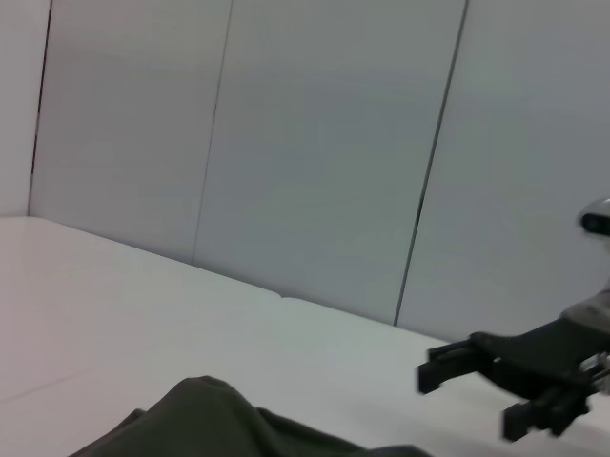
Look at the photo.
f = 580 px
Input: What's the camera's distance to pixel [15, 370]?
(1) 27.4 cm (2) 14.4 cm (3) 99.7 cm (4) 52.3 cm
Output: 4
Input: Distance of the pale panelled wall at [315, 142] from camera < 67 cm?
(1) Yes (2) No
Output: 2
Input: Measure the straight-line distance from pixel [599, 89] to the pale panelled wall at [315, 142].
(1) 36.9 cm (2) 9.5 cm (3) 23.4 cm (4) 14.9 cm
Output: 1
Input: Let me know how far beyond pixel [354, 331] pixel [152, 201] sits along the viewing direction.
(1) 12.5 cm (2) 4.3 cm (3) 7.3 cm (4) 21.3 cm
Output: 4
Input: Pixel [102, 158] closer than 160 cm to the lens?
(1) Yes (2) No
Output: 1
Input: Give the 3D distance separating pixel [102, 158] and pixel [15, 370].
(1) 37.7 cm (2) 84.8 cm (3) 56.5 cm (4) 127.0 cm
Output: 3
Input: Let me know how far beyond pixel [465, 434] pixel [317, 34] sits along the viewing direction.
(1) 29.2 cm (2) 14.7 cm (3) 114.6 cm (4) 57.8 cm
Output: 1
